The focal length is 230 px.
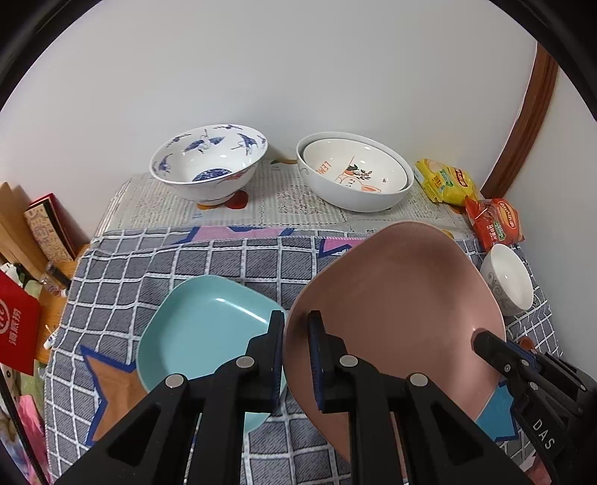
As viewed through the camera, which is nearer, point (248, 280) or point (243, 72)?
point (248, 280)

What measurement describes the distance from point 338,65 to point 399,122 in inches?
7.00

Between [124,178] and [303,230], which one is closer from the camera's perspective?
[303,230]

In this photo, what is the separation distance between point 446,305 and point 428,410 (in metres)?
0.117

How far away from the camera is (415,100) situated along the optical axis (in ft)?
1.101

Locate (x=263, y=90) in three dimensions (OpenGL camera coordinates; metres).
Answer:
(-0.054, 0.291, -0.316)

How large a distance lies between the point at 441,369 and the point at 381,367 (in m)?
0.050

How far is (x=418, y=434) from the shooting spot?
4.4 centimetres

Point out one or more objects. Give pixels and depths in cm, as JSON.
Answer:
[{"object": "raised plate", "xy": [396, 299], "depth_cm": 14.2}]

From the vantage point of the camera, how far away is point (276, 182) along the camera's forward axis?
1.261 ft

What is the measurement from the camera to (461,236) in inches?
13.38

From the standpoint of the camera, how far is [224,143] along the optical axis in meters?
0.361

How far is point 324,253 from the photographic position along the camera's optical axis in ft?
0.954

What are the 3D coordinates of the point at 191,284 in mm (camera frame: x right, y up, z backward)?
(-109, -26, -227)

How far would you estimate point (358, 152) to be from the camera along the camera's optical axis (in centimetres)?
40.0

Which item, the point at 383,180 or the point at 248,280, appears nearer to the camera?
the point at 248,280

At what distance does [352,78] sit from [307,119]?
0.120 metres

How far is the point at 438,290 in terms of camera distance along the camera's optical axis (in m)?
0.144
